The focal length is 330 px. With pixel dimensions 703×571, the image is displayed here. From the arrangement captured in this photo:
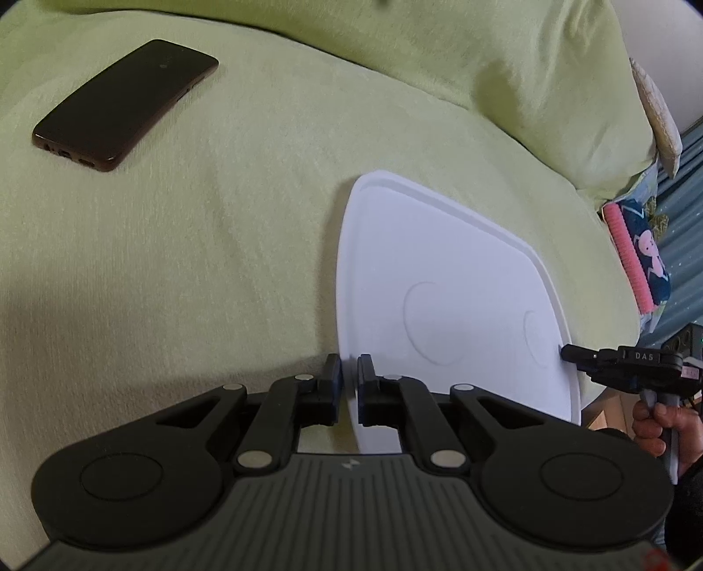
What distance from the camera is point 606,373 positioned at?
267 millimetres

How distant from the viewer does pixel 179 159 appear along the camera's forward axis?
17.6 centimetres

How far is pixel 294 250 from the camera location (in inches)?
7.69

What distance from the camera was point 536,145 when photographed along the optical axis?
2.361ft

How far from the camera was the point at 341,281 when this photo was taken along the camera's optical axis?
19.5 centimetres

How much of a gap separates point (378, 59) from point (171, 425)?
49.2cm

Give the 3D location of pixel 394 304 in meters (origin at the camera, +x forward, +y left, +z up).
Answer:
(0.203, -0.025, -0.011)

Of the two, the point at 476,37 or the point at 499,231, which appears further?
the point at 476,37

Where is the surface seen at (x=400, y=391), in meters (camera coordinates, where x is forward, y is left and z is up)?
(0.096, -0.014, -0.032)

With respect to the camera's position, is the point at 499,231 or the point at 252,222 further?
the point at 499,231

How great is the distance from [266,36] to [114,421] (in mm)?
408

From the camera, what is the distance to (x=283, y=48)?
30.3 centimetres

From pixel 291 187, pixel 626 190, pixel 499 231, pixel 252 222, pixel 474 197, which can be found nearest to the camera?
pixel 252 222

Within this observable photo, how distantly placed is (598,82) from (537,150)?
276 mm

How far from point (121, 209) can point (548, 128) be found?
0.882m

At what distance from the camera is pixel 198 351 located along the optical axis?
0.463 ft

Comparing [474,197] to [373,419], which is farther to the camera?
[474,197]

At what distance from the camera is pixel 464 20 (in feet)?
1.158

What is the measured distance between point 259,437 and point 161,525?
0.106ft

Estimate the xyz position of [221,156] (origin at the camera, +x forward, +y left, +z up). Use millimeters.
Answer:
(194, 88, 86)

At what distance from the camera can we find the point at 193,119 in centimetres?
19.4

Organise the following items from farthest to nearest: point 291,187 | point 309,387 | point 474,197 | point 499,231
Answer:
point 474,197 → point 499,231 → point 291,187 → point 309,387

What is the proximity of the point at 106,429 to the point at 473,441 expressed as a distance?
14.1 centimetres
